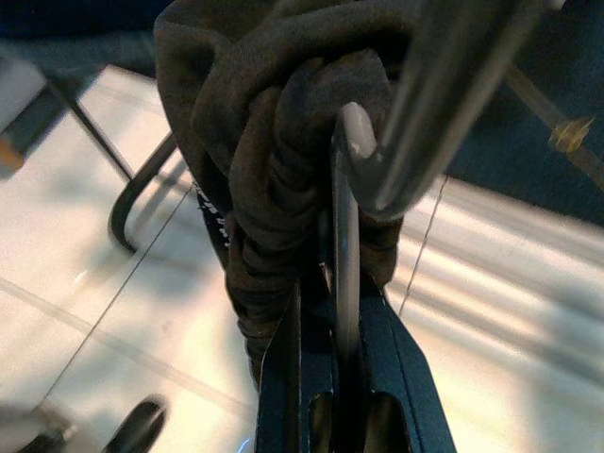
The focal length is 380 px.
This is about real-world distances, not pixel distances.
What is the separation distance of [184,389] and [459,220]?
2.169ft

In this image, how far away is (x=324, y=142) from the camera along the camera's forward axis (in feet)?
0.253

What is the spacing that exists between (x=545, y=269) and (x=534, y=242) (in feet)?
0.210

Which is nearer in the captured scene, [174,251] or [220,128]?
[220,128]

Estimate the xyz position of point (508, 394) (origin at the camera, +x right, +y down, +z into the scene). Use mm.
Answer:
(371, 308, 684)

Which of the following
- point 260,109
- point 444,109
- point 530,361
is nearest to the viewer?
point 444,109

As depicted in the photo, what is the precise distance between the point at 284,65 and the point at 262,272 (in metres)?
0.057

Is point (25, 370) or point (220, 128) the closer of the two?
point (220, 128)

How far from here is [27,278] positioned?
80.1 cm

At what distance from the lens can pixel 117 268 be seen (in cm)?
81.0

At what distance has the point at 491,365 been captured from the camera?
706mm

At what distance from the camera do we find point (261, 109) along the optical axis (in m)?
0.086

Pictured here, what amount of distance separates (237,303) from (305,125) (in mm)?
75

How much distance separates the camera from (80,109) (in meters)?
0.524

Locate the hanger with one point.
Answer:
[346, 284]

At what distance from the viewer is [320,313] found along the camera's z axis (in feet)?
0.257

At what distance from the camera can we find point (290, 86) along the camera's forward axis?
0.082 metres

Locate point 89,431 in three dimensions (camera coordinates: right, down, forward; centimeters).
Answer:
(-36.5, 36.3, 66.4)
